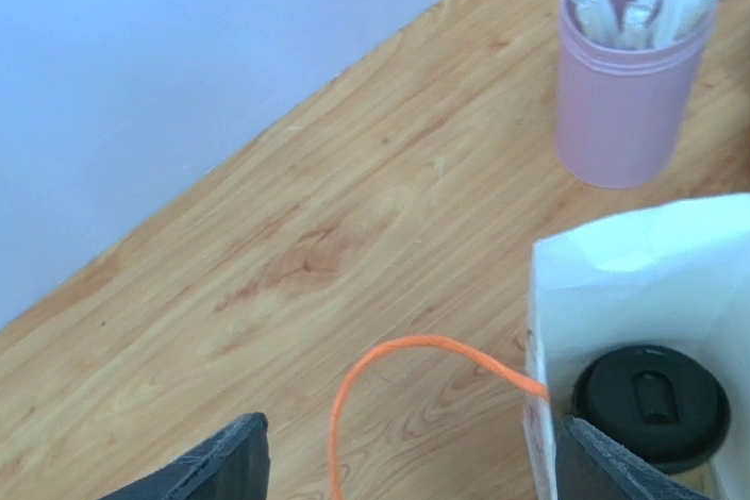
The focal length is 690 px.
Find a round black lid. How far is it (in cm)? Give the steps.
Location: (647, 394)
Edge pixels: (595, 361), (720, 444)
Size in the image = sqrt((720 - 595)**2 + (444 - 361)**2) = 150 px
True size ~ 8.2 cm
Distance from the camera = focal length * true size / size in the image = 690 * 8.2 / 150 = 37.7 cm
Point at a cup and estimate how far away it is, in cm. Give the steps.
Location: (623, 87)
Edge pixels: (557, 73), (694, 76)
Size in the image = sqrt((694 - 557)**2 + (76 - 73)**2) = 137 px
True size ~ 9.7 cm
Distance from the camera = focal length * true size / size in the image = 690 * 9.7 / 137 = 48.9 cm
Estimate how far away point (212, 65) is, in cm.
58.5
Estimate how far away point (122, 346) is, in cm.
61.5
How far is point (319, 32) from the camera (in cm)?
63.1
